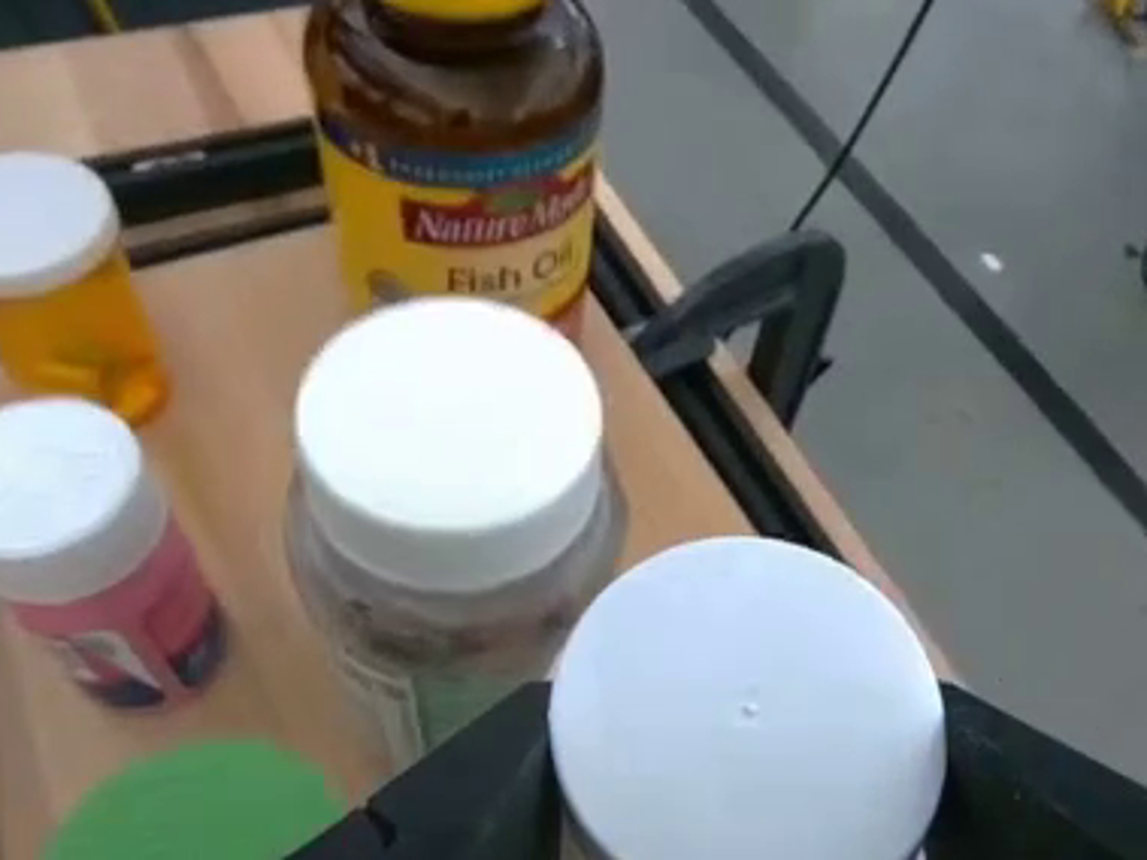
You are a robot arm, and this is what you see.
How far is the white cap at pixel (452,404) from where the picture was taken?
about 159 mm
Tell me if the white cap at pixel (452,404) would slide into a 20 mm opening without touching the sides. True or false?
false
